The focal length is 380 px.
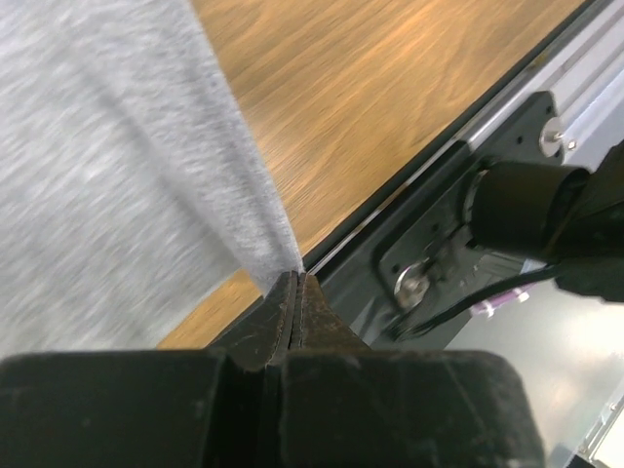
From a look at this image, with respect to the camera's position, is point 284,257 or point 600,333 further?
point 600,333

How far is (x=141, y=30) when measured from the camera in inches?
5.56

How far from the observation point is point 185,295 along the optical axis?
0.585 feet

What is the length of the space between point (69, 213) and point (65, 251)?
1.5 centimetres

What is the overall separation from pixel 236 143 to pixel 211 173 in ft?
0.056

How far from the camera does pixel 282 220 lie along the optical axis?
182 mm

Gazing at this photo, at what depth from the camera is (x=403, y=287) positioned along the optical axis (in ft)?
0.809

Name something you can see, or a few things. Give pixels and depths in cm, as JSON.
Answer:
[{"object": "grey fabric", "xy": [117, 175], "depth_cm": 15.0}, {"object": "black table rail", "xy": [429, 224], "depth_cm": 24.6}]

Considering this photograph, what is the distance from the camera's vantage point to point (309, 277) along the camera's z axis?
0.444 feet

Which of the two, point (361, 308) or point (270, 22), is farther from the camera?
point (361, 308)

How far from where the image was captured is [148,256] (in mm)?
165

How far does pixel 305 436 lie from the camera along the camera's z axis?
1.13 inches

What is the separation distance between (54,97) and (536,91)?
1.010 feet

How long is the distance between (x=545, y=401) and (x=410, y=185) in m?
0.344

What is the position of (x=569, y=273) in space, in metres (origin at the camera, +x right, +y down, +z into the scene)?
(0.135, 0.018, 0.200)

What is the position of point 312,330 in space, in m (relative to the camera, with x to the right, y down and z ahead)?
(-0.001, 0.021, 0.088)

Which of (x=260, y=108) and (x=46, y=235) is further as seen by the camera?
(x=260, y=108)

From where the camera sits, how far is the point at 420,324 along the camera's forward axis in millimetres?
264
